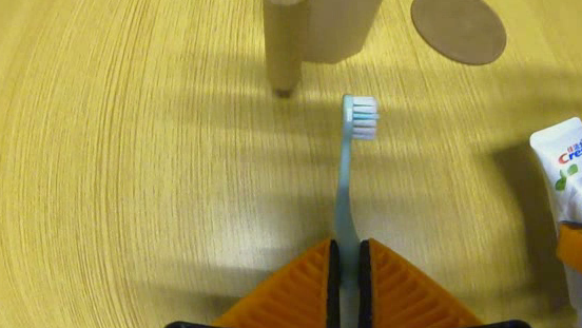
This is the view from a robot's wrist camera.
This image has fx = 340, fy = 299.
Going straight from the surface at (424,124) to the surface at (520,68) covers 4.9 inches.
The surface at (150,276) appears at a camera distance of 7.7 inches.
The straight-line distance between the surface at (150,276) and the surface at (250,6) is 9.4 inches.
